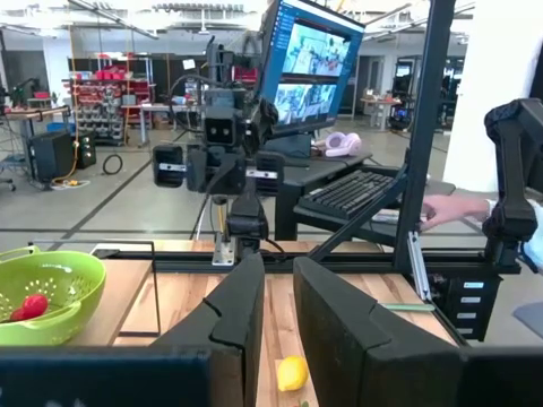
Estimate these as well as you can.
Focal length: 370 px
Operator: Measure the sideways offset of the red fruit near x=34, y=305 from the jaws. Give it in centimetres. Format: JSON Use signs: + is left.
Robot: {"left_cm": 27.0}
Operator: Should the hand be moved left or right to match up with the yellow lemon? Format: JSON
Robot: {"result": "right"}
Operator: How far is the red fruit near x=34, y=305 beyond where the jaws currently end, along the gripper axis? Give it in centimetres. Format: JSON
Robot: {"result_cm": 28.1}
